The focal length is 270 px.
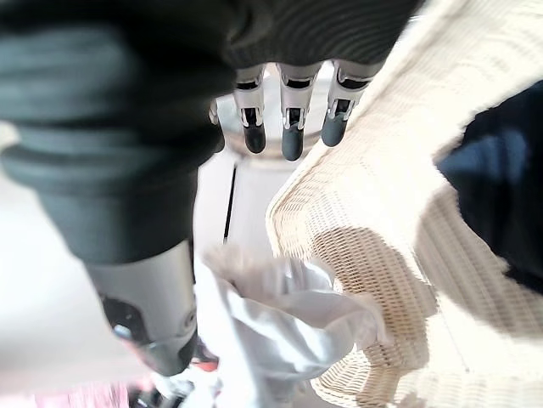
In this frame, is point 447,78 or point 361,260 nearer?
point 447,78

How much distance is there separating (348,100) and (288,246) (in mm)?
301

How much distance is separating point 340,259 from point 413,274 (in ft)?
0.33

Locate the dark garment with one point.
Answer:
(509, 186)

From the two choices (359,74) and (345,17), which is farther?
(359,74)

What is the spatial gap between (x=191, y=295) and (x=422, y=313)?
300 mm

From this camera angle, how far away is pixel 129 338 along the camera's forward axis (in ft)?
0.29

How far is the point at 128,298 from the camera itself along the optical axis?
0.08 meters

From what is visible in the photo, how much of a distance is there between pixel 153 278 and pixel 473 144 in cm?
24.4

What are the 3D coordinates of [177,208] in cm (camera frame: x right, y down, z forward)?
(-2.1, -0.2, 6.8)

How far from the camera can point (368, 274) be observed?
1.147 ft

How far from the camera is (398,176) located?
1.027 ft

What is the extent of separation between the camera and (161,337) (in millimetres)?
89

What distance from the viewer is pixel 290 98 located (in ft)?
0.47

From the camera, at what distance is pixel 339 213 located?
1.272 feet

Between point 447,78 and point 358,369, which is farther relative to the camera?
point 358,369

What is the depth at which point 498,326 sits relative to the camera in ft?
0.76

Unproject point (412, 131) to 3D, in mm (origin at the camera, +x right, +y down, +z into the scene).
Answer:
(165, -91, 288)
